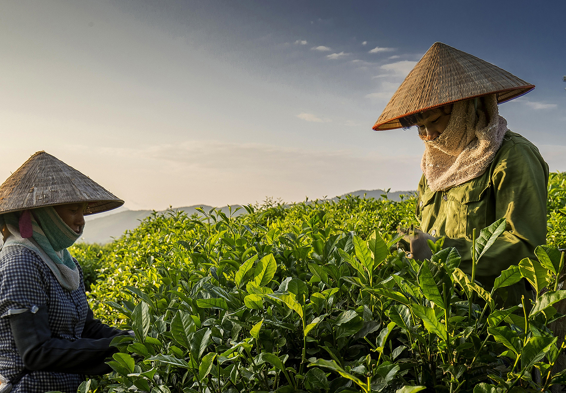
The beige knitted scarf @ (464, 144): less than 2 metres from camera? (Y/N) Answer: Y
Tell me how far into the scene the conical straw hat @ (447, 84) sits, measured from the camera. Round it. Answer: about 1.2 metres
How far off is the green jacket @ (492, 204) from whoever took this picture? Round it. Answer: about 1.2 metres
